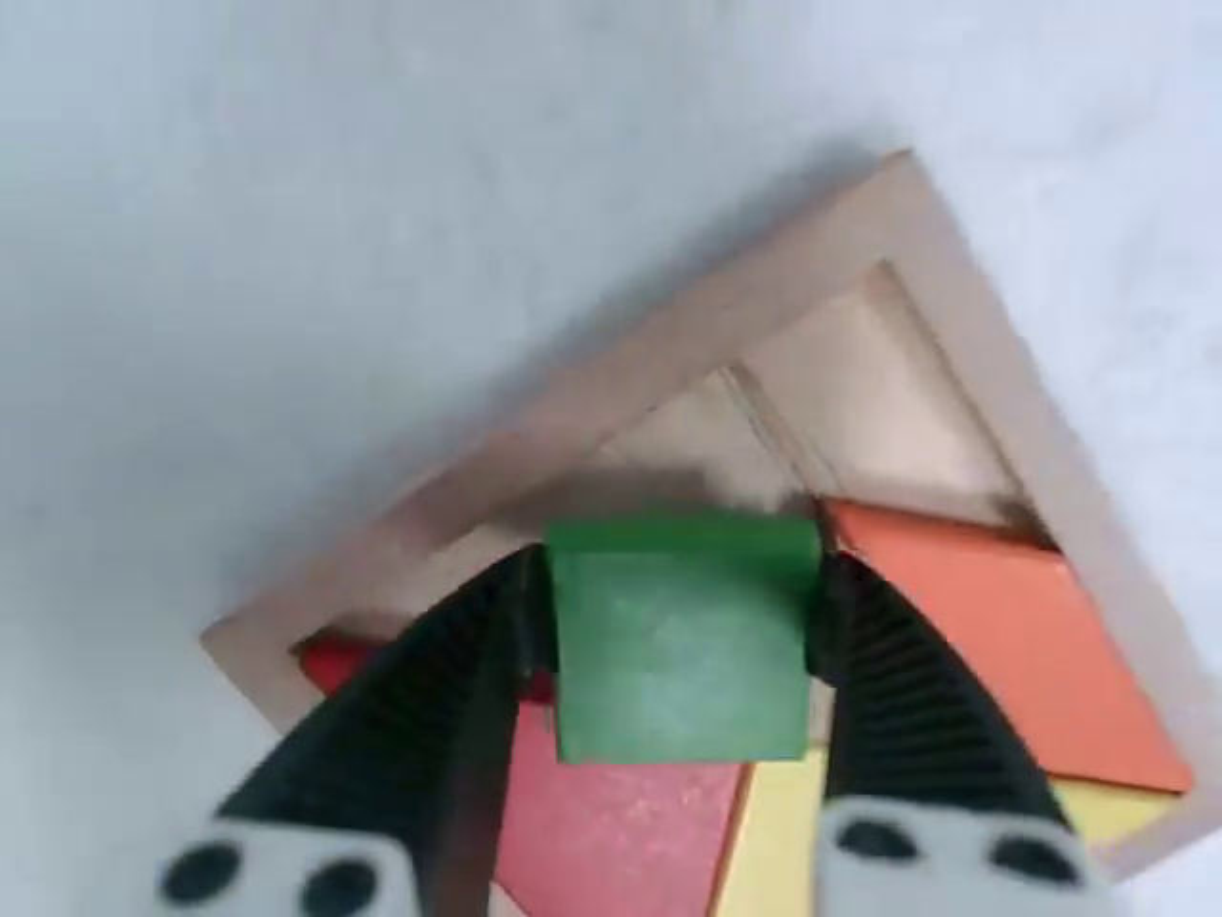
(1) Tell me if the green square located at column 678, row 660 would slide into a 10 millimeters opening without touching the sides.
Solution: nope
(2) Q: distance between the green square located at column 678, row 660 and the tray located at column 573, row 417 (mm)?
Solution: roughly 36 millimeters
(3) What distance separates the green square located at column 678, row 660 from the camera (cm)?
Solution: The depth is 11.8 centimeters.
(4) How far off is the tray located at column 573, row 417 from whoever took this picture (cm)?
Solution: Maybe 11.7 centimeters.
